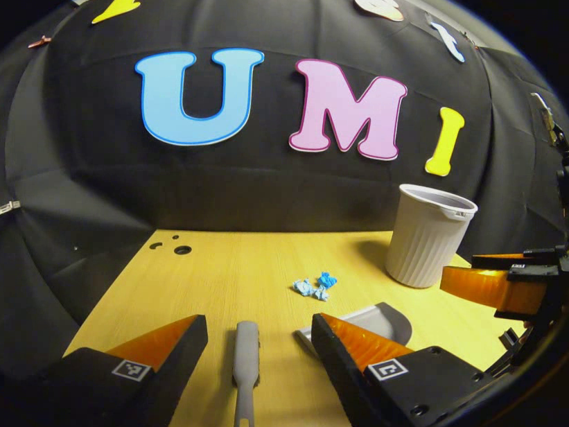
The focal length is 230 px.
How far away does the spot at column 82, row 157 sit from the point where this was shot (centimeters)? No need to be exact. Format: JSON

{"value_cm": 44}

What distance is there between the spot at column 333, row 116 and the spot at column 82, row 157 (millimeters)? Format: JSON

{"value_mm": 765}

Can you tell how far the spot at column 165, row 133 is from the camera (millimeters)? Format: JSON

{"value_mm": 490}

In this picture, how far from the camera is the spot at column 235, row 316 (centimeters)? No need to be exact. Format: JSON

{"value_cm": 40}

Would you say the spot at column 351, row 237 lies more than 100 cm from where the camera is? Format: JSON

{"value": false}

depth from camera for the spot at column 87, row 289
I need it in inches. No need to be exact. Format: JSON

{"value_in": 16}

